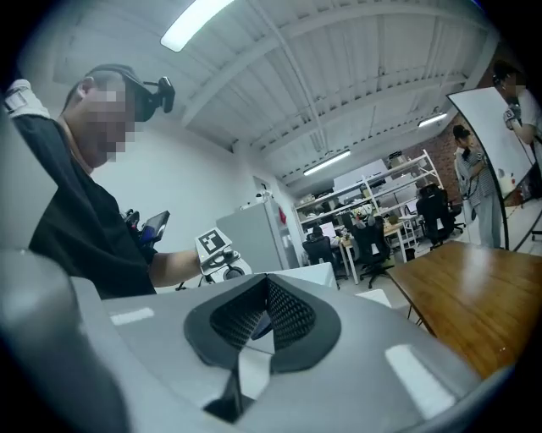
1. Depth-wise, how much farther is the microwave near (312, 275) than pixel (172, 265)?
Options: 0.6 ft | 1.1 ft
0.6 ft
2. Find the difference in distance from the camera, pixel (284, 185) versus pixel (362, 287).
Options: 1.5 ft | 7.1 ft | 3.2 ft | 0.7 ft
7.1 ft
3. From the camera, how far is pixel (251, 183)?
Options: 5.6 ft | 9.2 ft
5.6 ft
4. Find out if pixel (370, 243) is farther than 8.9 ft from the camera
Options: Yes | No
No
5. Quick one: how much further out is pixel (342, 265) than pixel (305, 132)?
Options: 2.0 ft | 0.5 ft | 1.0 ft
2.0 ft
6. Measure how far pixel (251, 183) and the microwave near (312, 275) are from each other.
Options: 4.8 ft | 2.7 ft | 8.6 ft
4.8 ft
